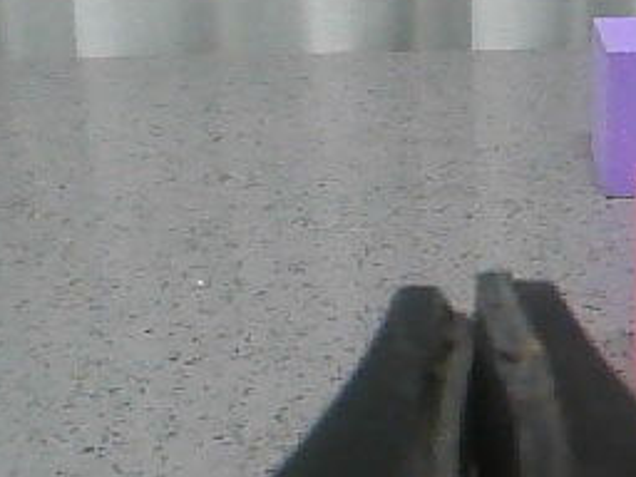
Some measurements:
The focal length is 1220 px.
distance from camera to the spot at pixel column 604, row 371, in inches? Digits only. 4
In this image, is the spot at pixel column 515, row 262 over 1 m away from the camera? No
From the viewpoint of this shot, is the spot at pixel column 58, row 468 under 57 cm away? Yes
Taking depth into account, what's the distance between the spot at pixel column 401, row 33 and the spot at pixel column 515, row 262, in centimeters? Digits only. 34
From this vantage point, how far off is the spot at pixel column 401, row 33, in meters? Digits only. 0.74
